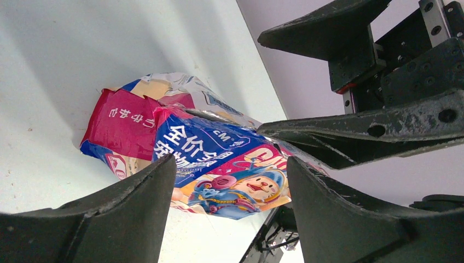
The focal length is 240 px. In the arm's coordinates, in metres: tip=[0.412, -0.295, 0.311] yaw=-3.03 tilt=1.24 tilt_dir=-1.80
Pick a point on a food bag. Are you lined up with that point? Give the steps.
Food bag: pixel (231, 186)
Where the gripper would land, going straight down: (94, 174)
Gap right in the picture ≈ 0.129 m
Gap up in the picture ≈ -0.016 m
Picture right, in the arm's axes = (cos(yaw), sin(yaw)) = (cos(-3.03), sin(-3.03)) = (-0.994, -0.111)
Picture up, in the arm's axes = (-sin(yaw), cos(yaw)) = (0.111, -0.994)
Move = gap right × picture right + gap up × picture up = 0.129 × (-0.994, -0.111) + (-0.016) × (0.111, -0.994) = (-0.130, 0.002) m
New position = tip + move = (0.412, -0.295) + (-0.130, 0.002) = (0.282, -0.293) m
Length of the move = √((-0.130)² + 0.002²) = 0.130 m
Lined up (within 0.02 m)? 0.130 ≥ 0.02, so no
